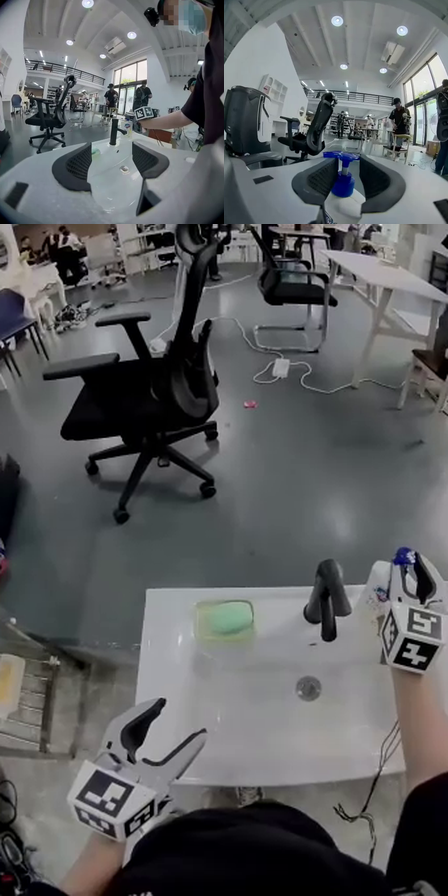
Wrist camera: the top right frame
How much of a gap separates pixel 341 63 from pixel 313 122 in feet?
23.202

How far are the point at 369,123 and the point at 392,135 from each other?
302.3cm

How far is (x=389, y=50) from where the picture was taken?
313.8 centimetres

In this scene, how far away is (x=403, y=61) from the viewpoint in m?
3.553

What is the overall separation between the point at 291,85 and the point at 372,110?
5.701 m

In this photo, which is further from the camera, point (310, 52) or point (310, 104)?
point (310, 104)

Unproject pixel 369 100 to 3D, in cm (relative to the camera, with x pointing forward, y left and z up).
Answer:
(593.5, -272.2, 102.3)

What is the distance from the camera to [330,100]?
1.105 meters

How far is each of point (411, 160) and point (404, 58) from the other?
5954 millimetres

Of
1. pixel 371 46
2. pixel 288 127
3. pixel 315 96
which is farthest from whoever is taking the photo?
pixel 315 96

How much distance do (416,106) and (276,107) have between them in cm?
689.8

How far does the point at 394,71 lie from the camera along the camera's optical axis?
4.465m

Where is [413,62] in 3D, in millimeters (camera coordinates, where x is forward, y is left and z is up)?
(2795, -4300, 3060)

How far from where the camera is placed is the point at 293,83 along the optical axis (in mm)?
3317

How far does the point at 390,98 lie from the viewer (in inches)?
217.96

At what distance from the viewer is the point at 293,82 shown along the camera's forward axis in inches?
130.04

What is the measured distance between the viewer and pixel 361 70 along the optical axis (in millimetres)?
6286

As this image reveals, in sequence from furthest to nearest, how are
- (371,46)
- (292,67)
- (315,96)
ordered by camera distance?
(315,96) > (371,46) > (292,67)

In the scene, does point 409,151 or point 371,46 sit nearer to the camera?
point 409,151

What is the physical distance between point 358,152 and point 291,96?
11.284 ft

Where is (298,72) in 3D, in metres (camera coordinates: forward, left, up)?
(7.107, 3.788, 3.855)

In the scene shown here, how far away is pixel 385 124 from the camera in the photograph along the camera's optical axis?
17.893 feet
